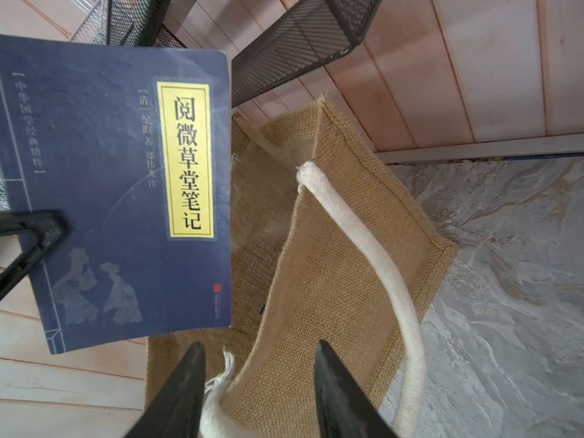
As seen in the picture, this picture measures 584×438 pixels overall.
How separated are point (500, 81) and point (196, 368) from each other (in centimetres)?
37.9

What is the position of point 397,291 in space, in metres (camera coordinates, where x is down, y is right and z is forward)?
(0.043, 0.066, 0.168)

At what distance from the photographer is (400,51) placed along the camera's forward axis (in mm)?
306

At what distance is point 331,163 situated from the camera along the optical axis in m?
0.18

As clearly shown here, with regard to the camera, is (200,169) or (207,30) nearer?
(200,169)

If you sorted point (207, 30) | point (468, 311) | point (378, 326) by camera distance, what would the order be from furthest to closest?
point (207, 30), point (468, 311), point (378, 326)

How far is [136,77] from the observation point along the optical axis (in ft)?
0.38

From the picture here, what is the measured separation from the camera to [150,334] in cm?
16.0

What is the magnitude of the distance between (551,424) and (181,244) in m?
0.30

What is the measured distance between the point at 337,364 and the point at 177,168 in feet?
0.40

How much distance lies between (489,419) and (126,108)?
35.0 centimetres

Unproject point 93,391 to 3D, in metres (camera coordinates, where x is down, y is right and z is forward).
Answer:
(0.335, -0.414, 0.465)

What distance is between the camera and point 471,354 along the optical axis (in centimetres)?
25.8

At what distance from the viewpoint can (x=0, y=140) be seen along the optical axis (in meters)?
0.10

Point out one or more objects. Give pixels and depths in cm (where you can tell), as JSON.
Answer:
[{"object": "navy book", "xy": [106, 182], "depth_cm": 12.6}, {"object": "white rope handle", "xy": [360, 242]}]

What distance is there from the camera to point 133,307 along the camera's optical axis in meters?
0.15

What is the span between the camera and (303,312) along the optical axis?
0.20 metres
